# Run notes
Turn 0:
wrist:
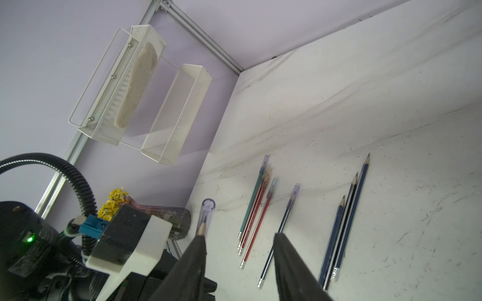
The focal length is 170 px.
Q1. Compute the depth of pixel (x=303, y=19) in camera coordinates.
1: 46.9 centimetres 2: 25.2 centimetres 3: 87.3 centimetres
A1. 1

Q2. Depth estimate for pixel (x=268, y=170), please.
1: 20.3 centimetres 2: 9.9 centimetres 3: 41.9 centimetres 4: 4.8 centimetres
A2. 3

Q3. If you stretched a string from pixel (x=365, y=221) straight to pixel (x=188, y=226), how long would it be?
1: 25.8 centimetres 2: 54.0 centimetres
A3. 2

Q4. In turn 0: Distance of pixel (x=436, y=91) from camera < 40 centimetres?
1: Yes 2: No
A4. 1

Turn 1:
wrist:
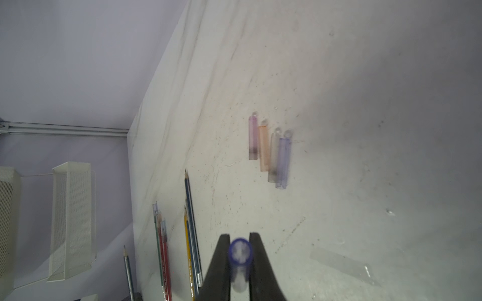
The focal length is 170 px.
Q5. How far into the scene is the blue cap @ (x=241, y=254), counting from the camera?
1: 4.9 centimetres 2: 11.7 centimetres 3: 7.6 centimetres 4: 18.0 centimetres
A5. 3

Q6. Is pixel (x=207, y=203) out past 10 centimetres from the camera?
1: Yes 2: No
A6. 1

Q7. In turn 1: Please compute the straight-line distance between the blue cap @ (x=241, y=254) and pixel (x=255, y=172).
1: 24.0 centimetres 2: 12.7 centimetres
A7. 2

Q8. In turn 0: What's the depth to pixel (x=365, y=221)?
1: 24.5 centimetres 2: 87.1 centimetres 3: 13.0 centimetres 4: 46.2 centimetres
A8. 1

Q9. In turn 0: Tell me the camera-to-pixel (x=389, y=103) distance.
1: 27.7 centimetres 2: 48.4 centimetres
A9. 1

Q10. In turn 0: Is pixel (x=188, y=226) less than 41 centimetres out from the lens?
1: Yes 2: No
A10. 2

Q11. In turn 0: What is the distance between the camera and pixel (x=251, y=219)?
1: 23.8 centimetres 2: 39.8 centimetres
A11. 2

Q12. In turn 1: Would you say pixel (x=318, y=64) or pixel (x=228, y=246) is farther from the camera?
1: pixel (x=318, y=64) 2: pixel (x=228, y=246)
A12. 1

